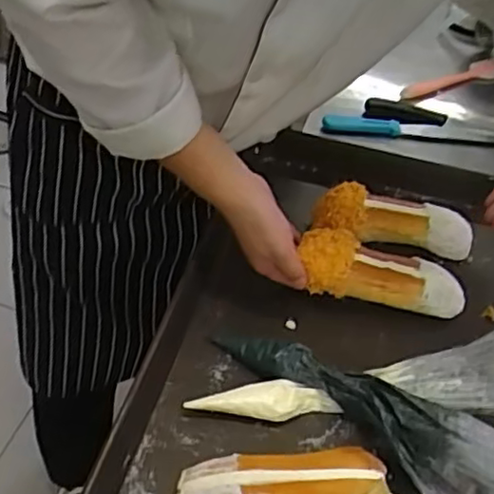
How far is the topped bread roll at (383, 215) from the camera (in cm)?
81.9
